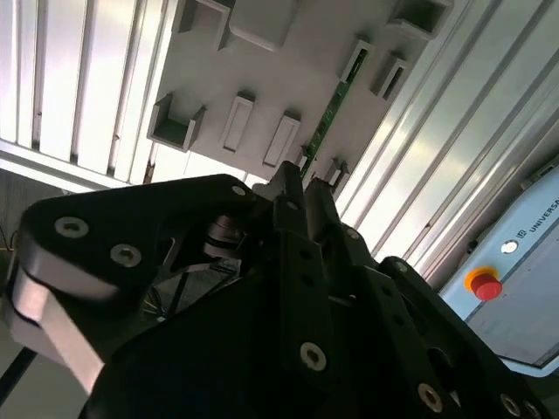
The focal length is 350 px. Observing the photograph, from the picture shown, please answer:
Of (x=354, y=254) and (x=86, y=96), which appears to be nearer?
(x=354, y=254)

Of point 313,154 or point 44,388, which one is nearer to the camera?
point 313,154

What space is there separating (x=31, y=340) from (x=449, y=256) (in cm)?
43.4

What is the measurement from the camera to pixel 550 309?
0.42 m

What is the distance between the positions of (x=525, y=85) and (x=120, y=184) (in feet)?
1.38

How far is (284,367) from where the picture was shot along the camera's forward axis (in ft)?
0.20

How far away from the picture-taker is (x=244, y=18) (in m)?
0.17

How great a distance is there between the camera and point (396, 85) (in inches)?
11.60

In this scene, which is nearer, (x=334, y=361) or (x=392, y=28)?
(x=334, y=361)

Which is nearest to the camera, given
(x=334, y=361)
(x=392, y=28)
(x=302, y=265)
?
(x=334, y=361)

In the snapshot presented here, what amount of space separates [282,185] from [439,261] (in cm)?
36.5

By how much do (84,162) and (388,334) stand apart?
38.2 centimetres

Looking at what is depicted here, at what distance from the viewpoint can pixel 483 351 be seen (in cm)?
9.4

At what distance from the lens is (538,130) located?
33.9 centimetres

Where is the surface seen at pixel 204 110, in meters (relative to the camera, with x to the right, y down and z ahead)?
(-0.070, -0.092, 0.328)

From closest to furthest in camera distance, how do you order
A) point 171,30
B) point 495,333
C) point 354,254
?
point 354,254 < point 171,30 < point 495,333

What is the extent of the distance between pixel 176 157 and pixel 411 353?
1.084ft

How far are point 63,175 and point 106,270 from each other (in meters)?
0.38

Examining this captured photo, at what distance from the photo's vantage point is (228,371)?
0.208ft

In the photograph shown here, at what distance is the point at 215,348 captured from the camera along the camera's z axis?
6.6 cm

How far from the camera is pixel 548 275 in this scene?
0.39 metres

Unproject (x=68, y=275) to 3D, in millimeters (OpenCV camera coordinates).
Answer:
(-41, 13, 67)

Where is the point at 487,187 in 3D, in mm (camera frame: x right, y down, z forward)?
(227, -21, 372)
